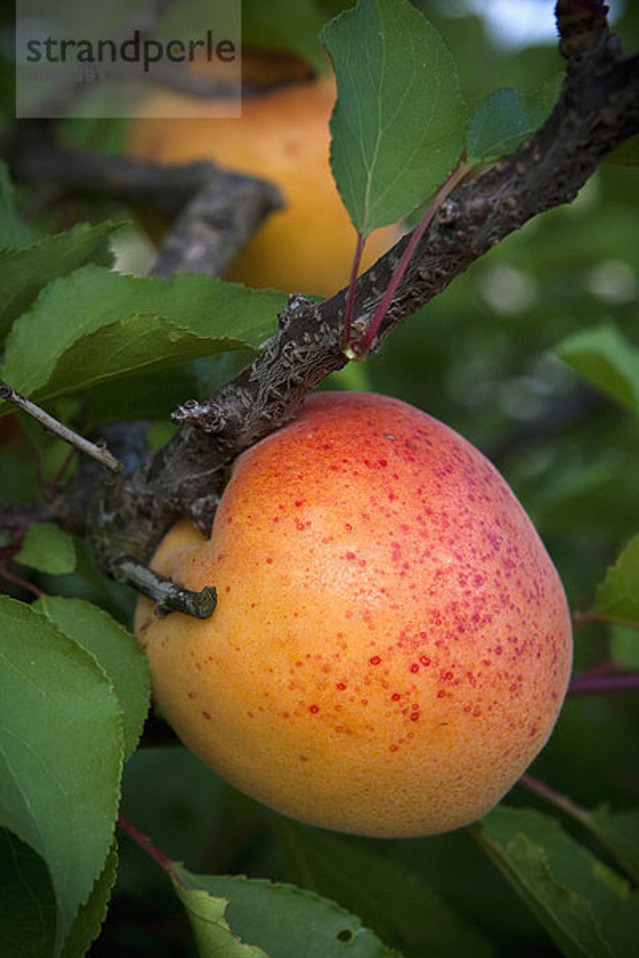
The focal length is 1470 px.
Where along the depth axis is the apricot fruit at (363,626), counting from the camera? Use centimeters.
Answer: 16.3 centimeters
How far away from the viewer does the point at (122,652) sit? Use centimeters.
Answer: 17.7 centimeters
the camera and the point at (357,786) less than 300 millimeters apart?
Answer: yes
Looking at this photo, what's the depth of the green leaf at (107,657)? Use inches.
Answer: 6.9 inches
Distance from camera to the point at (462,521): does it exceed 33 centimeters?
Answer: no
